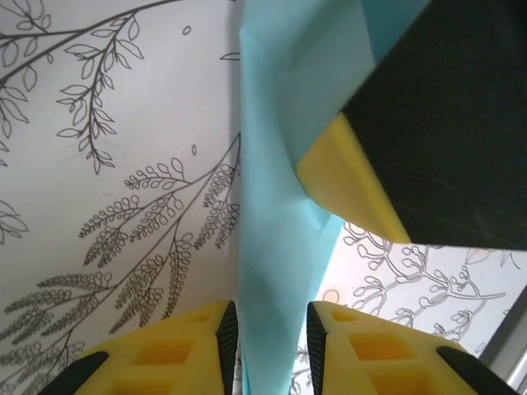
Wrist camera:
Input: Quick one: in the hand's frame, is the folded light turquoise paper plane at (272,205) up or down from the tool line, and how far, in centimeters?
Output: It's 2.4 cm up.
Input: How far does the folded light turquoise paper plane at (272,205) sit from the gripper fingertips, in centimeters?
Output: My estimate: 3.4 cm.
